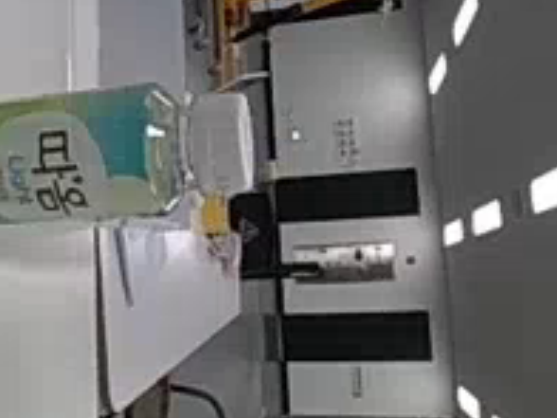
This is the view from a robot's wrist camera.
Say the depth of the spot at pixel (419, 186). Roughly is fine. Roughly 24 ft from the viewpoint.
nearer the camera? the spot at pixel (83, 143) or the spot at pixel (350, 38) The spot at pixel (83, 143) is the nearer one.
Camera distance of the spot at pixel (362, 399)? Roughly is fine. Depth: 24 ft.
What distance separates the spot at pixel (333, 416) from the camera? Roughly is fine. I'd estimate 23 ft.
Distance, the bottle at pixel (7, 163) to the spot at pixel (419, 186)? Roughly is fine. Best guess: 23 ft.
